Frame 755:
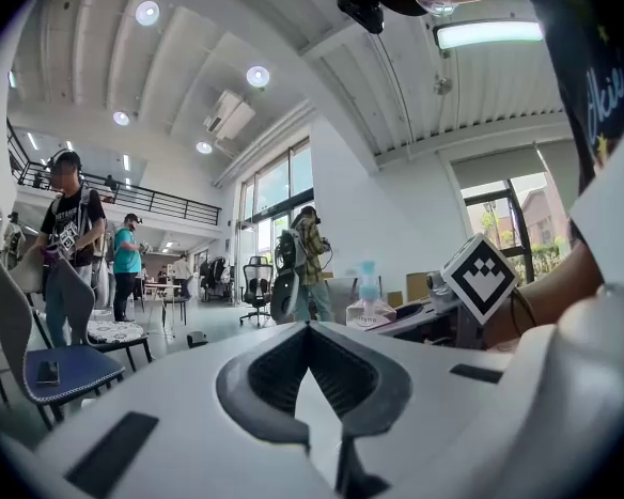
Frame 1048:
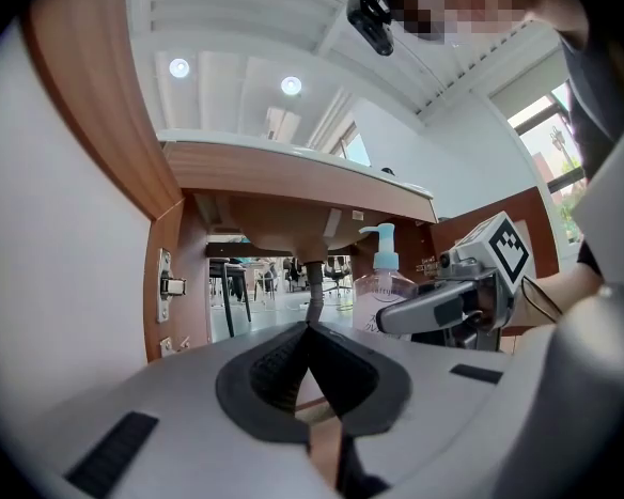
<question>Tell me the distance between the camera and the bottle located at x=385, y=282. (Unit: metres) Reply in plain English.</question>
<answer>The depth of the bottle located at x=385, y=282 is 0.16 meters.</answer>
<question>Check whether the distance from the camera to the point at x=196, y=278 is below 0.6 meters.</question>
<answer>yes</answer>
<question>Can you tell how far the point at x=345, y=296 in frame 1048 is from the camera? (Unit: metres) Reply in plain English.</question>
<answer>From where the picture was taken, the point at x=345, y=296 in frame 1048 is about 2.60 meters away.</answer>
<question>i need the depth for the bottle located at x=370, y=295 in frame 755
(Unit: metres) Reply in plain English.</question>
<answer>The camera sees the bottle located at x=370, y=295 in frame 755 at a depth of 0.21 meters.</answer>
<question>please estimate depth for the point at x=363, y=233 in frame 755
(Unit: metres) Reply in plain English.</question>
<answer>The point at x=363, y=233 in frame 755 appears at a camera distance of 2.47 meters.</answer>
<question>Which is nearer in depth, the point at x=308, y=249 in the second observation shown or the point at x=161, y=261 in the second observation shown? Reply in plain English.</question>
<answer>Between the point at x=308, y=249 in the second observation shown and the point at x=161, y=261 in the second observation shown, the one more in the foreground is the point at x=161, y=261 in the second observation shown.</answer>
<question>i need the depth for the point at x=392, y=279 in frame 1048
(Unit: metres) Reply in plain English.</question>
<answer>Looking through the camera, the point at x=392, y=279 in frame 1048 is about 0.16 meters away.</answer>
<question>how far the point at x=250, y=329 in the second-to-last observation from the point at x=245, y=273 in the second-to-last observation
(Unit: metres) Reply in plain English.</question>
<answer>From the point at x=250, y=329 in the second-to-last observation to the point at x=245, y=273 in the second-to-last observation it is 0.90 meters.</answer>
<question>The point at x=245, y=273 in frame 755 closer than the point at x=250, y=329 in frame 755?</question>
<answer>no</answer>
